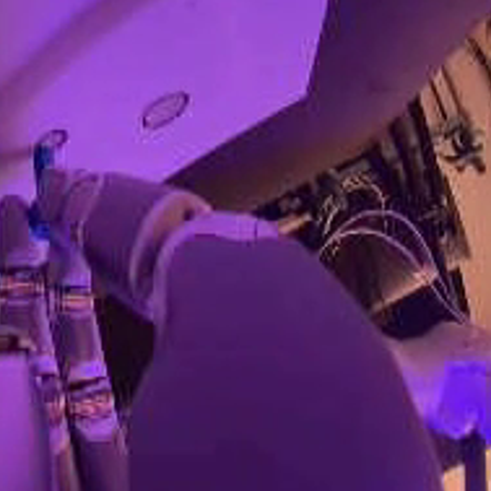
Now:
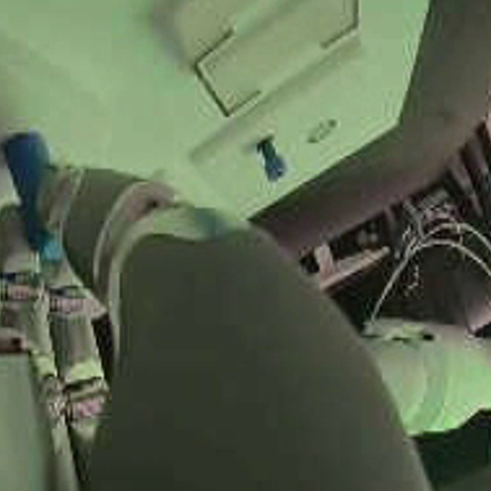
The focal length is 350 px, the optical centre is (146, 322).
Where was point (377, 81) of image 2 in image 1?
[264, 29]
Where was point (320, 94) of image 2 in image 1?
[140, 53]
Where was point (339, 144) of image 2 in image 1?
[213, 123]
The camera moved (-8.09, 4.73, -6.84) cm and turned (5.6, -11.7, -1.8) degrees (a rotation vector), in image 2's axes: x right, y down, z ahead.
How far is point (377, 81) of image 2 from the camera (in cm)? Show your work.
In image 1: (264, 29)
Lens distortion: too large to triangulate
Estimated depth ≈ 18.7 cm
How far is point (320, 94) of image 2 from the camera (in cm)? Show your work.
In image 1: (140, 53)
Lens distortion: too large to triangulate
Estimated depth ≈ 17.5 cm
